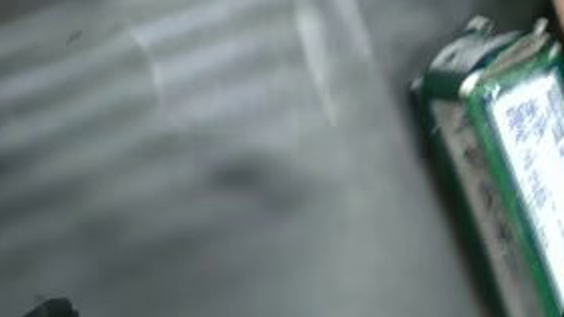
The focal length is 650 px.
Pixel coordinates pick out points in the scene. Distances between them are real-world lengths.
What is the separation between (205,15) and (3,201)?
0.066 m

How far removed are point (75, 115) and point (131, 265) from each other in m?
0.040

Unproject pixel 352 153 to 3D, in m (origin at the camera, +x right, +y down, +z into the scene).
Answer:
(0.019, -0.002, 0.173)

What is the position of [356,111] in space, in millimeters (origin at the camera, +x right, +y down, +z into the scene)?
(20, -13, 171)

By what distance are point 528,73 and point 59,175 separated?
11.5 centimetres

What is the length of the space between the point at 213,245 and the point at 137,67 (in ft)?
0.161

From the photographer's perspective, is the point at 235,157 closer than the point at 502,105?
No

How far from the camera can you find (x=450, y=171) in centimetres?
17.1

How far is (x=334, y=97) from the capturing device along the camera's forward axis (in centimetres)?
17.0

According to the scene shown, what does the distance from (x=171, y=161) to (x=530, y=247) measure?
9.0 cm

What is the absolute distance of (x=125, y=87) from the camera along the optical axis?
0.529 ft

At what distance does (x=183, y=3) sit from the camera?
160 millimetres

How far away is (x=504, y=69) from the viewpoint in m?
0.151

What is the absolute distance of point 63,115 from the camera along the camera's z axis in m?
0.160

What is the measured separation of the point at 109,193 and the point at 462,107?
89 mm

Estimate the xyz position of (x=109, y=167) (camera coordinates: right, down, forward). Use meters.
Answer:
(-0.042, 0.002, 0.164)

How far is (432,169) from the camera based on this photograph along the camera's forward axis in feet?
0.578

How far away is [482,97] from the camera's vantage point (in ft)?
0.485

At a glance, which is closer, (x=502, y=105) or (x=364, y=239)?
(x=502, y=105)

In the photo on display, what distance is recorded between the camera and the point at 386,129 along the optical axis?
6.82 inches
